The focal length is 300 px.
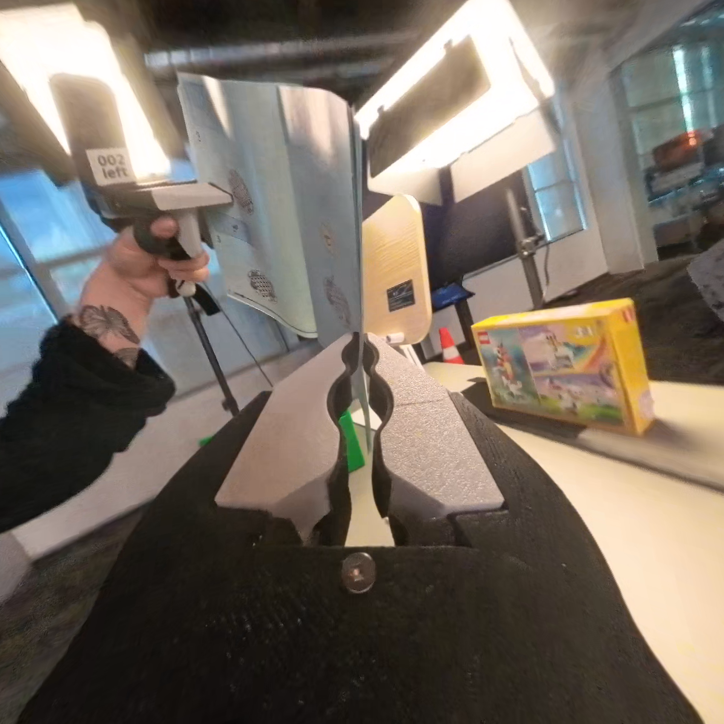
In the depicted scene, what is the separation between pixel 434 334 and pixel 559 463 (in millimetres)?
3029

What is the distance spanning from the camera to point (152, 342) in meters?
2.597

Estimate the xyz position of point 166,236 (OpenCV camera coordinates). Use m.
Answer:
(-0.174, -0.112, 0.272)

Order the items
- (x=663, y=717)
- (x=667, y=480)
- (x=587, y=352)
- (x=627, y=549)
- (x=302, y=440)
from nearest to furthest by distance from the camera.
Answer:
(x=663, y=717) → (x=302, y=440) → (x=627, y=549) → (x=667, y=480) → (x=587, y=352)

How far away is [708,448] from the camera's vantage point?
0.932 ft

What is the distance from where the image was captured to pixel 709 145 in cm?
382.7

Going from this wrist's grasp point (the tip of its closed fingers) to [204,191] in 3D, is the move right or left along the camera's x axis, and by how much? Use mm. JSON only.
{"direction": "left", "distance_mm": 126}

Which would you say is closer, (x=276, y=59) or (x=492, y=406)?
(x=492, y=406)

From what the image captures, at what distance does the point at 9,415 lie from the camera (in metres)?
0.329

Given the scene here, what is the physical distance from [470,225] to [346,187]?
6.460 ft

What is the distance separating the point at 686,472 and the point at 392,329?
393mm

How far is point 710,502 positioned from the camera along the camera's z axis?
240mm

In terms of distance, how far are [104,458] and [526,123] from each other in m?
0.805

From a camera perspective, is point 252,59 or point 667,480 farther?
point 252,59

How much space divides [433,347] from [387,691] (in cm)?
327.5

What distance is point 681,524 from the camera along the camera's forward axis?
0.233m

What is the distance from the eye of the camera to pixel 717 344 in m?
1.788

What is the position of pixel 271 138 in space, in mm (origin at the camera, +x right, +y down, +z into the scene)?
(-56, -138, 188)

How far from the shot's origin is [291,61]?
2.191 m

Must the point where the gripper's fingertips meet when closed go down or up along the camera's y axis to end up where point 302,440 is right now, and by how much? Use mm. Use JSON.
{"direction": "down", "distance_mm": 34}

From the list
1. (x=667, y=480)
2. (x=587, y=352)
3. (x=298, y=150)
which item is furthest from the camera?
(x=587, y=352)

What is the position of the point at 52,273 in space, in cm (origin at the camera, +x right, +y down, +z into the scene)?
(-240.1, -68.3, 235.7)

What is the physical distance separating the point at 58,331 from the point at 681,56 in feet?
23.784

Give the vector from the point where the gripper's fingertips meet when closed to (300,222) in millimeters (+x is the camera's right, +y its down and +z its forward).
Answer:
(-34, -64, 14)

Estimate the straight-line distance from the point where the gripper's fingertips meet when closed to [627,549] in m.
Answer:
0.266

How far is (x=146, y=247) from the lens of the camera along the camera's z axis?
275 mm
